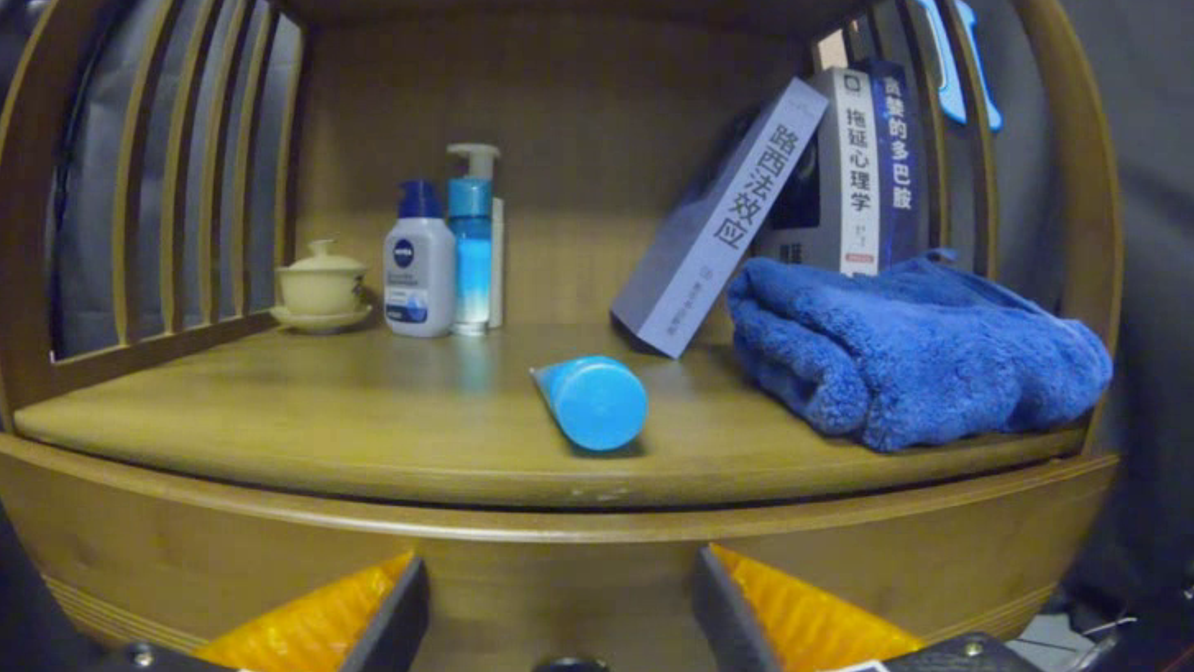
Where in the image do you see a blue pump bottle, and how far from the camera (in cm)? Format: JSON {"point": [475, 240], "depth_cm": 43.1}
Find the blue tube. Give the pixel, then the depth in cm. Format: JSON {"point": [592, 403], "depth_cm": 17.6}
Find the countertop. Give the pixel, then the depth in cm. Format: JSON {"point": [352, 421], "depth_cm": 20.9}
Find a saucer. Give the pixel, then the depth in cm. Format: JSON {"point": [324, 322], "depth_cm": 41.5}
